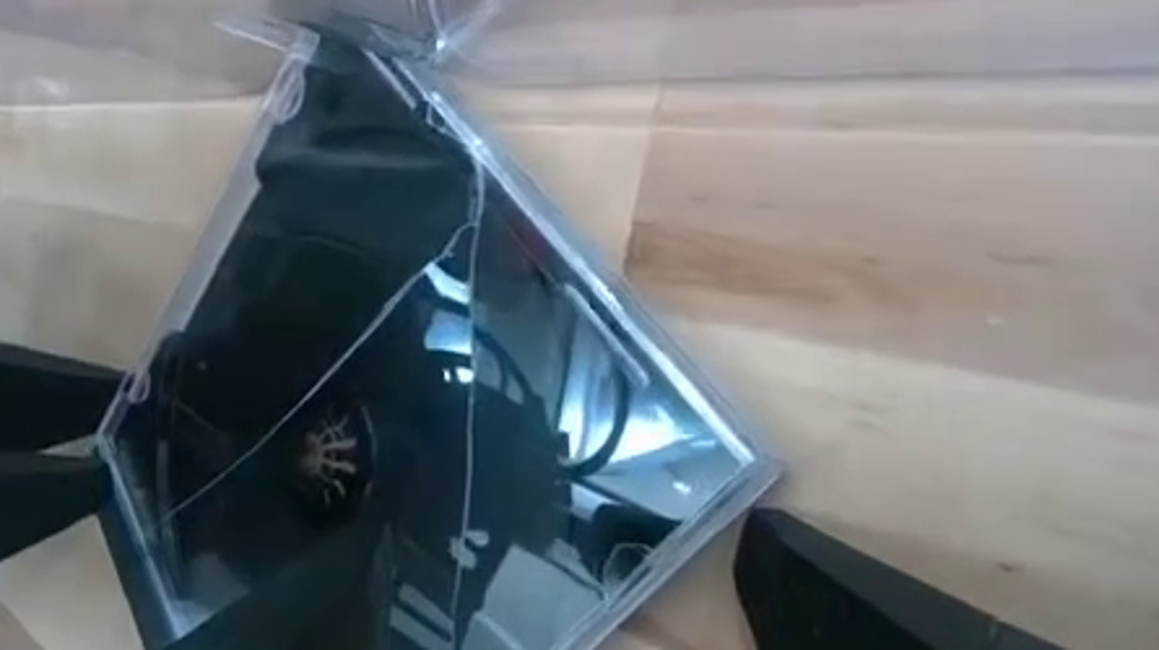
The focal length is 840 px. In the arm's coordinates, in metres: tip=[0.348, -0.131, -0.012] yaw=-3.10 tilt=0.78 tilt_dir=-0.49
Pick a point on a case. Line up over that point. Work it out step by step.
Case: pixel (414, 391)
Going straight down, the gripper lands at: (601, 545)
Gap right in the image ≈ -0.038 m
Gap up in the image ≈ 0.021 m
Image right, in the arm's axes = (cos(yaw), sin(yaw)) = (cos(-3.10), sin(-3.10)) = (-0.999, -0.042)
Image up, in the arm's axes = (-sin(yaw), cos(yaw)) = (0.042, -0.999)
Move = gap right × image right + gap up × image up = -0.038 × (-0.999, -0.042) + 0.021 × (0.042, -0.999) = (0.039, -0.019) m
Target = tip + move = (0.348, -0.131) + (0.039, -0.019) = (0.387, -0.150) m
Length of the move = √(0.039² + (-0.019)²) = 0.043 m
Lined up to begin with (within 0.02 m)? 0.043 ≥ 0.02, so no
